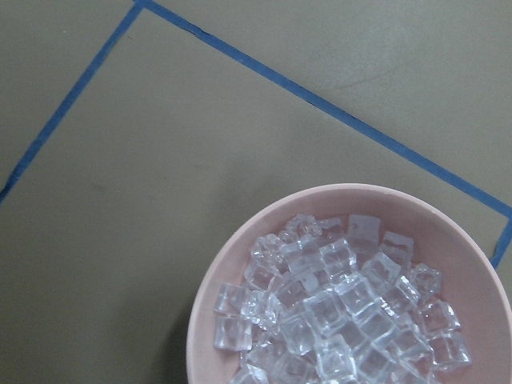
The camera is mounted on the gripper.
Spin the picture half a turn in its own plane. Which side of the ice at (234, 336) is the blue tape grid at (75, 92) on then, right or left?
Right
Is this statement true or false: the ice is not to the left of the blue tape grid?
True
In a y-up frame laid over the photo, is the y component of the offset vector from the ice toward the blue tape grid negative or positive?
Positive
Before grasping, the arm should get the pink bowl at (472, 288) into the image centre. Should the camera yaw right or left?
Right
